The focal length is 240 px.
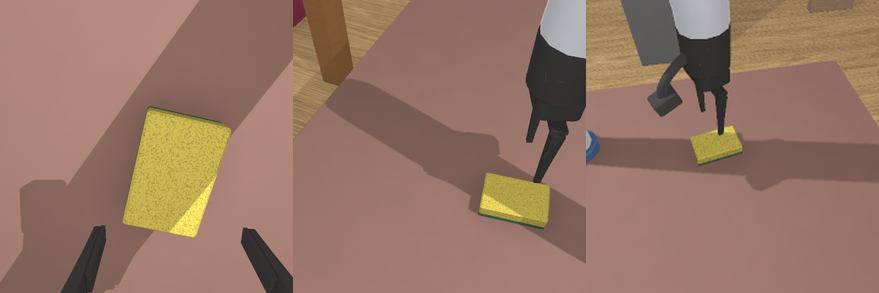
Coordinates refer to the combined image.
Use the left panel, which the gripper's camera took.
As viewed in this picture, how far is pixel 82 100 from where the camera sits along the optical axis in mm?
187

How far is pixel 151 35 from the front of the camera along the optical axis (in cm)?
17.3

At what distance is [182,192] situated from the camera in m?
0.184

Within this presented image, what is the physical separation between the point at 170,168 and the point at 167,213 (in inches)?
1.53

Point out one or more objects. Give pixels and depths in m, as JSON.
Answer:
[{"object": "sponge", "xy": [175, 171], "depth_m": 0.179}]

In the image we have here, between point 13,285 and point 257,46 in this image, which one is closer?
point 257,46

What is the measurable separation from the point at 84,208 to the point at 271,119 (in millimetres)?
178

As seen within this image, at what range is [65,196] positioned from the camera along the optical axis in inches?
8.37

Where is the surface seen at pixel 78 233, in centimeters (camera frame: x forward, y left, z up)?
(22.5, 6.5, -8.3)

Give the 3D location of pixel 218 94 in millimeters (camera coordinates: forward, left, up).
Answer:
(186, -56, 41)

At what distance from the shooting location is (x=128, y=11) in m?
0.169

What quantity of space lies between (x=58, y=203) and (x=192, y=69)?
164 millimetres

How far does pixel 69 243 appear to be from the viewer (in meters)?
0.228

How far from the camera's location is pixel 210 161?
0.578ft

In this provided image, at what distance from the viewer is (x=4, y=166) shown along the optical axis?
0.204m

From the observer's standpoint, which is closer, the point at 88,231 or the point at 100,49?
the point at 100,49

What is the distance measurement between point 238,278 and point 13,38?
0.294 metres
